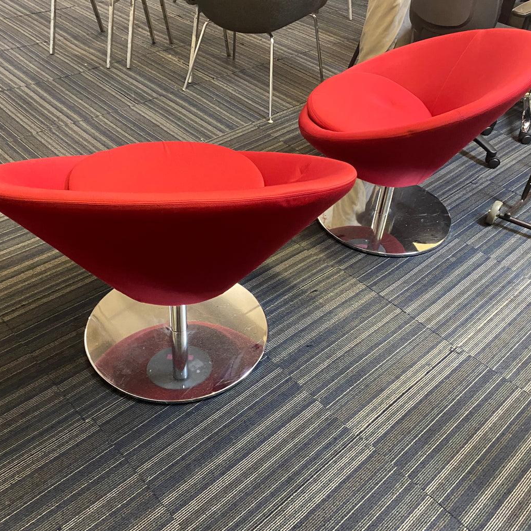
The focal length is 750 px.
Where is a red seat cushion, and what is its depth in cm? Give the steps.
Location: (165, 169)
Edges: (71, 171), (257, 167)
Size in the image = √((257 − 71)² + (171 − 167)²) = 186 px
True size ≈ 43.7 cm
Distance = focal length × true size / size in the image = 750 × 43.7 / 186 = 176.2 cm
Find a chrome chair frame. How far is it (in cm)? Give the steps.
Location: (234, 44)
Edges: (192, 48), (322, 59)
Size in the image = √((322 − 192)² + (59 − 48)²) = 130 px
True size ≈ 55.1 cm
Distance = focal length × true size / size in the image = 750 × 55.1 / 130 = 317.9 cm
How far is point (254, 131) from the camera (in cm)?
294.5
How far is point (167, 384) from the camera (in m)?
1.95
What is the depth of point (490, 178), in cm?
282.3
